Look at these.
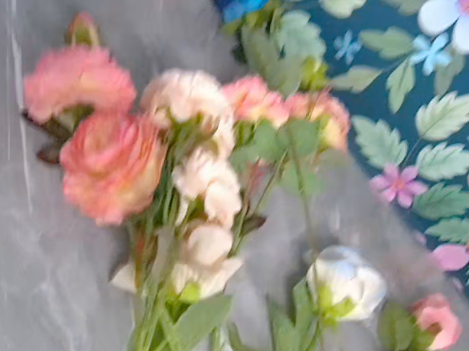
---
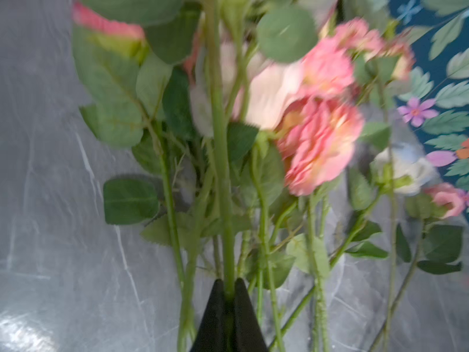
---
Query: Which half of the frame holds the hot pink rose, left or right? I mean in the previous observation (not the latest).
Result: left
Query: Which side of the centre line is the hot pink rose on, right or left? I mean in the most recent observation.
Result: right
